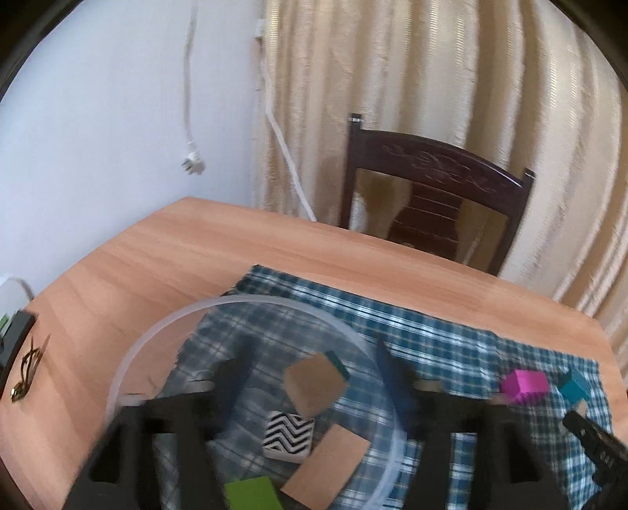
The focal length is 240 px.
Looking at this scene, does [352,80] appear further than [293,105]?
No

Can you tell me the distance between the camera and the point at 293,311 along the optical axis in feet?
0.742

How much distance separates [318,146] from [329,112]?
0.370ft

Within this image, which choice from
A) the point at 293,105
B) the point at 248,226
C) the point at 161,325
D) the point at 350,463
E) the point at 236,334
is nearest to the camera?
the point at 350,463

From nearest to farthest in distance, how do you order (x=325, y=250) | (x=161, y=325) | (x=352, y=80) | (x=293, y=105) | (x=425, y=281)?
(x=161, y=325) < (x=425, y=281) < (x=325, y=250) < (x=352, y=80) < (x=293, y=105)

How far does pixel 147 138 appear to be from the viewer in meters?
0.363

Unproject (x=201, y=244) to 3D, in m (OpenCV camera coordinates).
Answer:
(-0.181, -0.050, 0.352)

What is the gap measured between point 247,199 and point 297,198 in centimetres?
22.6

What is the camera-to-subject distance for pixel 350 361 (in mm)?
201

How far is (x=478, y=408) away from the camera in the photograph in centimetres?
6.3

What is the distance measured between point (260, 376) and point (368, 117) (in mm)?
543

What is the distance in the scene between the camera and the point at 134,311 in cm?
22.7

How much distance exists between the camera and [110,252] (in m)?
0.314

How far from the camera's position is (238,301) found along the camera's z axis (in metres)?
0.221

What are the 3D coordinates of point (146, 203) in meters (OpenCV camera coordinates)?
(-0.382, -0.164, 0.431)

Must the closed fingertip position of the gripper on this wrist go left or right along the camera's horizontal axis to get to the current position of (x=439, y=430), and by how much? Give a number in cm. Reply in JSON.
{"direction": "right", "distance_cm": 3.9}

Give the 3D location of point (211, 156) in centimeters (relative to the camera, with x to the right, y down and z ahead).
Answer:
(-28.8, -33.1, 56.7)

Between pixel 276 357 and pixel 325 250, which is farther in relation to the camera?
pixel 325 250

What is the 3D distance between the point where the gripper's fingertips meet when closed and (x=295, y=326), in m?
0.108

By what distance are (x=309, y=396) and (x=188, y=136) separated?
24.33 inches

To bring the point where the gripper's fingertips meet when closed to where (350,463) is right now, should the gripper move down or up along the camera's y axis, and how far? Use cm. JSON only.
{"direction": "down", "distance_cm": 8.1}

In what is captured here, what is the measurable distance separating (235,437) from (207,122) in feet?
2.202

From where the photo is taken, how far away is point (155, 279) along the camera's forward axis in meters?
0.276

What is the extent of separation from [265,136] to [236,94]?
17.3cm

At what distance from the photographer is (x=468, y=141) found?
0.464 m

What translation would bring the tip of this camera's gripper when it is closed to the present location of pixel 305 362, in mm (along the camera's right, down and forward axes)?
(-6, 19, 14)
